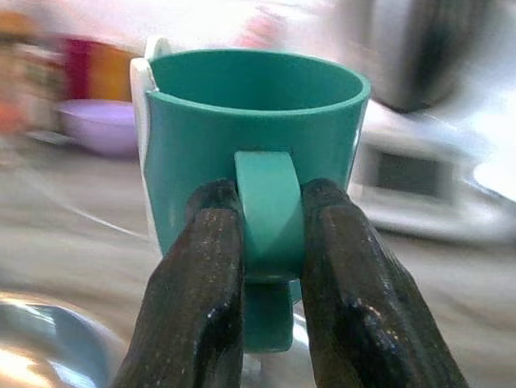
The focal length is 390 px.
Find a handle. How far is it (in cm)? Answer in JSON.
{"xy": [267, 180], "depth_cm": 8.8}
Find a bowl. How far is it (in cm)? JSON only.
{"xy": [17, 357], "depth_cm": 19.7}
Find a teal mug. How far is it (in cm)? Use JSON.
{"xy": [267, 121], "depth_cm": 9.3}
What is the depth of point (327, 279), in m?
0.064
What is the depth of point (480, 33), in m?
0.435
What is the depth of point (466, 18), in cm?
40.8
